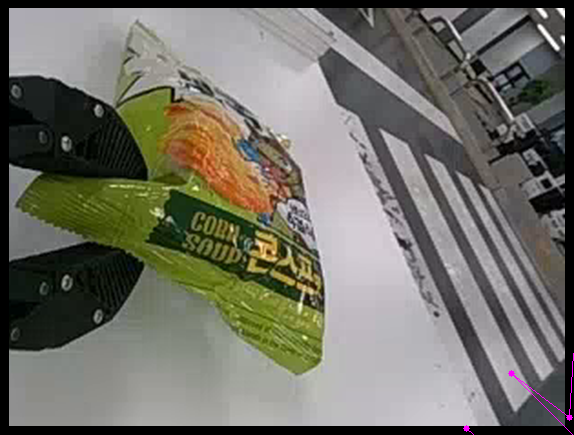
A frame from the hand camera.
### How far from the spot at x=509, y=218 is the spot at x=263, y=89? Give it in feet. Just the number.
20.7

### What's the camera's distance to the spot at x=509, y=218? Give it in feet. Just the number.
19.2

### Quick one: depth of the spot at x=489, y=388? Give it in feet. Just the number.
8.0

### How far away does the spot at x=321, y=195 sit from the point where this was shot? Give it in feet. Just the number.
1.4

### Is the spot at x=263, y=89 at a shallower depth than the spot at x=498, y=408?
yes

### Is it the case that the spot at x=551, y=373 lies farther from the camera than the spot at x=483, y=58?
no

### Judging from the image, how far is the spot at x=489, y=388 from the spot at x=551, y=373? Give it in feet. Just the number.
5.3

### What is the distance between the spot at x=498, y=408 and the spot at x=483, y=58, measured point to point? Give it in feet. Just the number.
44.0

